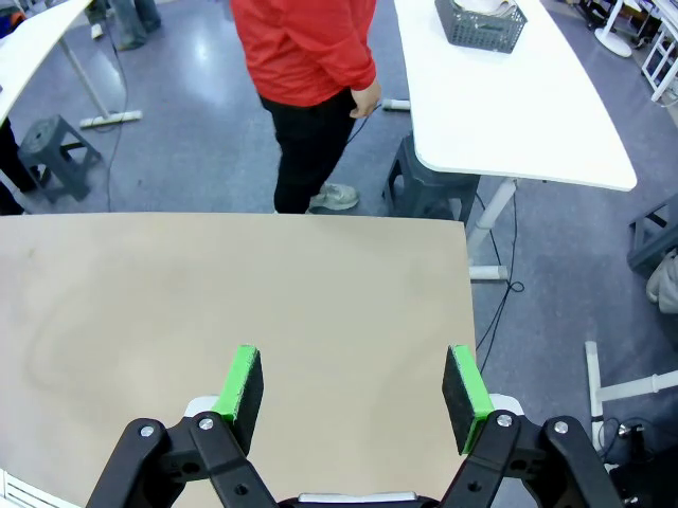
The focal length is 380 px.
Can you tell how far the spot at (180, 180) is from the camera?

About 182.5 cm.

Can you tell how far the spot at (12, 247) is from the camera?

About 68.1 cm.

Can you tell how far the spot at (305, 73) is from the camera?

About 77.3 cm.

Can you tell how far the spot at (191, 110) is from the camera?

About 202.5 cm.

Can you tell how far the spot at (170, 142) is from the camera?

About 193.3 cm.

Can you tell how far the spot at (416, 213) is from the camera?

About 144.8 cm.

